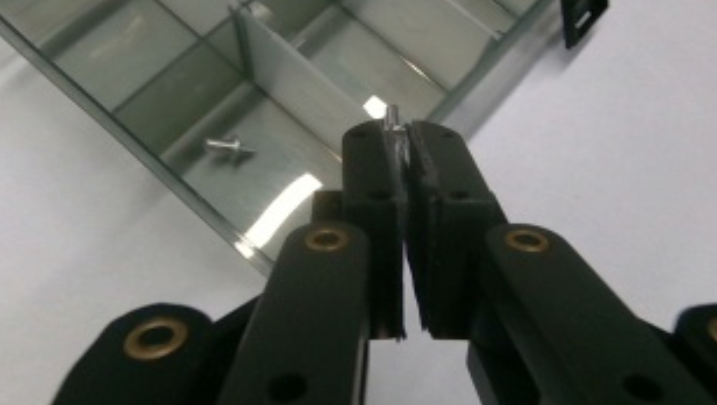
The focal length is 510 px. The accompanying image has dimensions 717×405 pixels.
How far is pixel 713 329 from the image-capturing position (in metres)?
0.062

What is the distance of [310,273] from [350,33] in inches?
5.84

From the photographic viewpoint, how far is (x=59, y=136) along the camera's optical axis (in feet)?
0.575

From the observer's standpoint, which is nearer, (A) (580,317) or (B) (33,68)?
(A) (580,317)

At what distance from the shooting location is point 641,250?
0.607ft

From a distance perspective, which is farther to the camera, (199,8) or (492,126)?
(492,126)

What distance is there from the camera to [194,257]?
168mm

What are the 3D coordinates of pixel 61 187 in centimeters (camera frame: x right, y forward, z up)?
(-9.9, 17.0, 0.5)

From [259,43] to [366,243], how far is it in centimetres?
10.1

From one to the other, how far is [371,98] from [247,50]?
0.050 meters

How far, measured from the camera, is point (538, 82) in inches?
7.94

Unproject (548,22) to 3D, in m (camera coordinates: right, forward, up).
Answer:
(0.080, 0.211, 0.076)

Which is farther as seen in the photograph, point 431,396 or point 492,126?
point 492,126

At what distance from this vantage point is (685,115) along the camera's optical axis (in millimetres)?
205

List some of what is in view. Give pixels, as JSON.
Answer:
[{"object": "screw", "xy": [394, 124]}]

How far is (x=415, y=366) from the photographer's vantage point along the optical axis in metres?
0.164

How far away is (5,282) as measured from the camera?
159 mm

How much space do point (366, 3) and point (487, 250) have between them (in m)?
0.140
